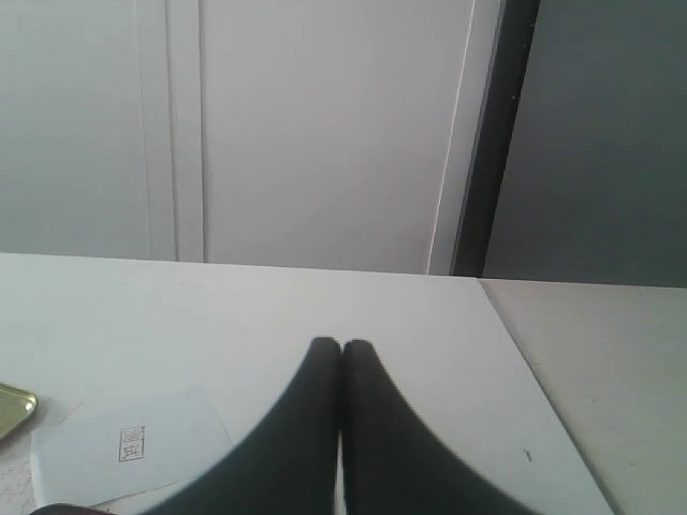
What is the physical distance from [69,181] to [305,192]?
0.49m

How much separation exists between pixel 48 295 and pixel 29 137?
1.787ft

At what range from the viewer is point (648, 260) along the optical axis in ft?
3.48

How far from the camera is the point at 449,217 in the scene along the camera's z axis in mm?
1161

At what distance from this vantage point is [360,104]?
106.7 cm

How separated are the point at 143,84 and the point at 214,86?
0.452ft

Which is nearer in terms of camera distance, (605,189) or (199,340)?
(199,340)

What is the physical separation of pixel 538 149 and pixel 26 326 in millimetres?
895

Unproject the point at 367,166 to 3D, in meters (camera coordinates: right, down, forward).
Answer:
(0.055, -0.145, 1.115)

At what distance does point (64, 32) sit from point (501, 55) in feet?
2.72

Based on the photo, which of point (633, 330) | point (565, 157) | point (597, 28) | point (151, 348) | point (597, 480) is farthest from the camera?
point (565, 157)

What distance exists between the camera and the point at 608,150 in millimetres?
996

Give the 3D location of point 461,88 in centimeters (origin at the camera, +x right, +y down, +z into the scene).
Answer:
(23.7, -29.2, 105.6)

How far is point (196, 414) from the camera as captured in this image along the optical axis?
0.51 m

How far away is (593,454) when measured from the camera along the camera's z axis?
0.50 m

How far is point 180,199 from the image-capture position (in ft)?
3.73

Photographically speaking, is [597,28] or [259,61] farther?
[259,61]

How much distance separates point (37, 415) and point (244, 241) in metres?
0.70

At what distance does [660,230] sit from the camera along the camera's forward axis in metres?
1.04

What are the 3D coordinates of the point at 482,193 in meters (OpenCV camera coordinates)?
(0.295, -0.087, 1.109)

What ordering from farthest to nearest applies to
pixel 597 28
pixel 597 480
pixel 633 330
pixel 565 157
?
pixel 565 157, pixel 597 28, pixel 633 330, pixel 597 480

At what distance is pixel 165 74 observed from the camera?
3.416 ft

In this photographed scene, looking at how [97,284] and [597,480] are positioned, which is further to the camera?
[97,284]
